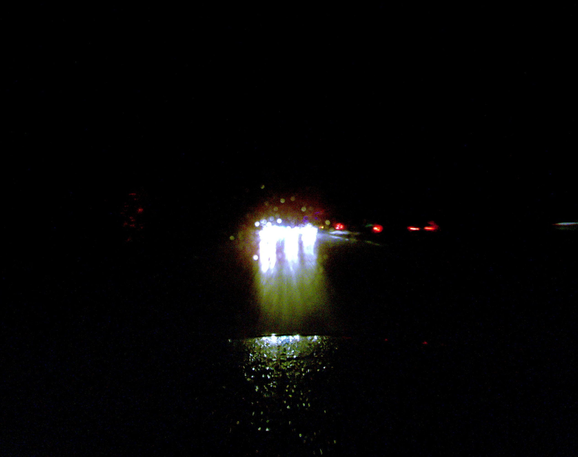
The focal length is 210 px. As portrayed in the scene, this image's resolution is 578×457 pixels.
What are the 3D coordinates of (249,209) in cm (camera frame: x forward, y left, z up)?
(4360, 817, 409)

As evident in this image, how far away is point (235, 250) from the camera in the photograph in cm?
1702

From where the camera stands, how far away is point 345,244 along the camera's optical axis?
18.6 metres

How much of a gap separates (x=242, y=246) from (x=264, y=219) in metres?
45.5

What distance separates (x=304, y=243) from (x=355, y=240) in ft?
18.2

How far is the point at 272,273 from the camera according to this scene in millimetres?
7655

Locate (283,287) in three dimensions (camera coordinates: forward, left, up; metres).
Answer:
(1.06, 0.03, -0.30)

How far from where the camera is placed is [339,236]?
29.6 meters

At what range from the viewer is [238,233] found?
3855 cm

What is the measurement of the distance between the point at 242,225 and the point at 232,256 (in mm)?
33274

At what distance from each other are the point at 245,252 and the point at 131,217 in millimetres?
9387

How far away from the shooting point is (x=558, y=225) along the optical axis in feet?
45.7

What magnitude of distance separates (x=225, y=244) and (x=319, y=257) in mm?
15896

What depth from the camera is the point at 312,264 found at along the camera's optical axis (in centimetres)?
951

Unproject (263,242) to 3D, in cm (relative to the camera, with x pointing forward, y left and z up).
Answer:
(2543, 306, -169)

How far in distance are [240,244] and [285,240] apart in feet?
22.1

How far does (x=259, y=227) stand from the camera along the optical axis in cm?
6959

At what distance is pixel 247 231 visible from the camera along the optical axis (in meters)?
51.0
